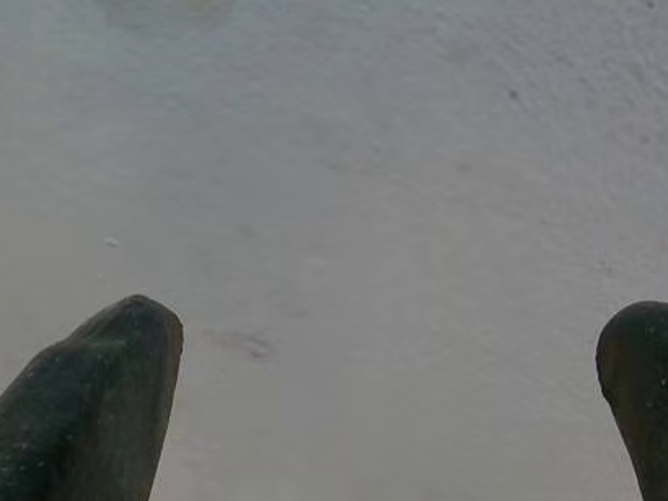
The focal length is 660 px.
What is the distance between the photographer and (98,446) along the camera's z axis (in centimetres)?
6.7

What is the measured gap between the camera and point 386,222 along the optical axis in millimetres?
257

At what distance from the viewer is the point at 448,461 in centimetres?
30.2

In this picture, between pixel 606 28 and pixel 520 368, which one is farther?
pixel 520 368

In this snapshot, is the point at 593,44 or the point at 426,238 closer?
the point at 593,44

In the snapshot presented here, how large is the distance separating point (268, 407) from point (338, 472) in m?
0.050

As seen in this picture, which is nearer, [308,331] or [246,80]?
[246,80]

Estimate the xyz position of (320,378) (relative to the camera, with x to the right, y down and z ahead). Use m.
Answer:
(-0.007, 0.061, 0.309)

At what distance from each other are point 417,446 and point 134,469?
0.802 ft

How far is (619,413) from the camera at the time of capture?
0.097 m

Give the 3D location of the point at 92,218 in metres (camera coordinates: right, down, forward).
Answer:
(-0.115, -0.015, 0.313)

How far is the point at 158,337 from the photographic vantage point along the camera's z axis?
90mm

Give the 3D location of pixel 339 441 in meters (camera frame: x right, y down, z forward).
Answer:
(0.003, 0.096, 0.323)

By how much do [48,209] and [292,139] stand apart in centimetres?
14.1

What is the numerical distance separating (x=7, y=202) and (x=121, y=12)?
129 millimetres

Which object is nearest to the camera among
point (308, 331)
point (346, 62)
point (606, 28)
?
point (606, 28)

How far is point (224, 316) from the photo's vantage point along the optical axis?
1.026 feet

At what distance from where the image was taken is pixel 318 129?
24.9cm

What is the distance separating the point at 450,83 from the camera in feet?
0.734

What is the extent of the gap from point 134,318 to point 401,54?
16.4 cm

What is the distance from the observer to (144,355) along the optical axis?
83 mm

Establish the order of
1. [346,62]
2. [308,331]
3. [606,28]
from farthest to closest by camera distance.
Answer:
[308,331]
[346,62]
[606,28]

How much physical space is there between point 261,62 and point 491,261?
112 mm
